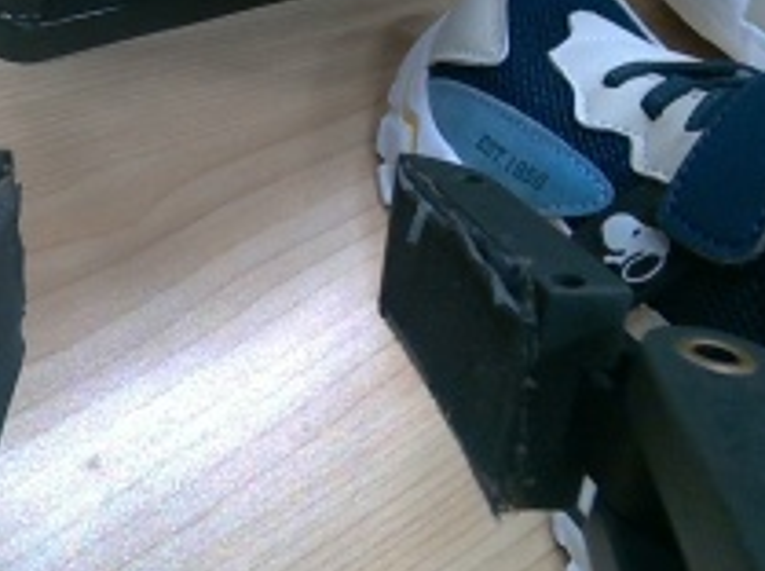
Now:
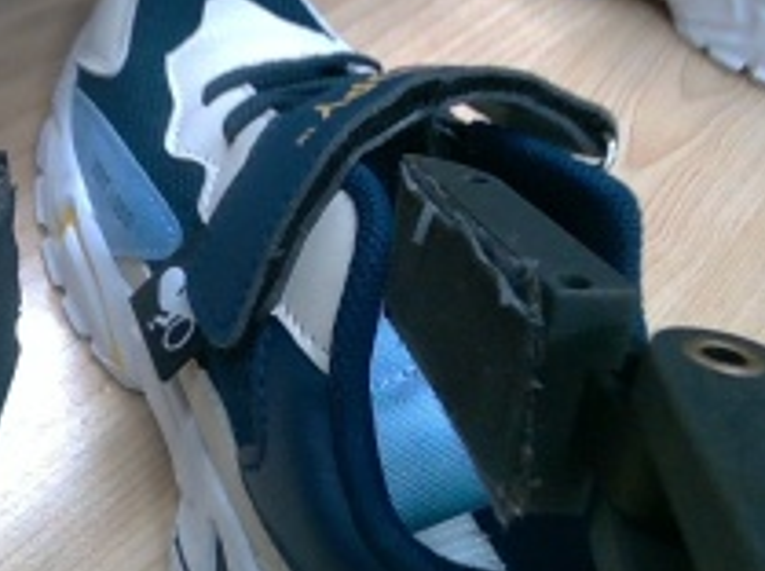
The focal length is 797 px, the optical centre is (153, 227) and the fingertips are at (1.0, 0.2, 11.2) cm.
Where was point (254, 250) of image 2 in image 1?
out of view
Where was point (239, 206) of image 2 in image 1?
[728, 146]
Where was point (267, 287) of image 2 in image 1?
out of view
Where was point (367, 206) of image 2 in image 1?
out of view
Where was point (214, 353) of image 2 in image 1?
[712, 273]
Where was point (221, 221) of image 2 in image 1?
[706, 160]
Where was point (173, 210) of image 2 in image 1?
[601, 170]
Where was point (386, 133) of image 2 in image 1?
out of view
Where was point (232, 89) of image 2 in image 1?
[636, 77]
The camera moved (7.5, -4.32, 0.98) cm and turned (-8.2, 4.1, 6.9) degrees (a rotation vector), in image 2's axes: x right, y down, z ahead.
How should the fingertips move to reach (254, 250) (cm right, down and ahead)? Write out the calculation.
Same point in image 1: out of view, so can't triangulate
Depth by eye ≈ 12.5 cm
Right of the camera = (x - centre x) · depth / focal length = (254 - 153) · 12.5 / 797 = 1.6 cm
Down from the camera = (y - centre y) · depth / focal length = (250 - 227) · 12.5 / 797 = 0.4 cm
From the fingertips = (right, down, depth) - fingertips = (1.6, 0.4, 12.5) - (1.0, 0.2, 11.2) = (0.6, 0.2, 1.3) cm
Between the fingers? maybe
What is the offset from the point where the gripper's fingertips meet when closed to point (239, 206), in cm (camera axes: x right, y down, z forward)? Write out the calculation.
Same point in image 1: (728, 146)
Lens distortion: small
Corrected for the turn = (728, 146) rotated by (8.2, -4.1, -6.9) degrees = (641, -30)
Parallax in x = 641 - 239 = 402 px
Pixels from centre = 641 - 153 = 488 px
Depth = (focal length · move right - pixels from centre · move ahead) / parallax = (797 · 7.5 - 488 · 0.98) / 402 = (5977.5 - 478.24) / 402 = 5499.26 / 402 = 13.7 cm
Right of the camera = (x - centre x) · depth / focal length = (239 - 153) · 13.7 / 797 = 1.5 cm
Down from the camera = (y - centre y) · depth / focal length = (206 - 227) · 13.7 / 797 = -0.4 cm
From the fingertips = (right, down, depth) - fingertips = (1.5, -0.4, 13.7) - (1.0, 0.2, 11.2) = (0.5, -0.6, 2.5) cm
Between the fingers? no
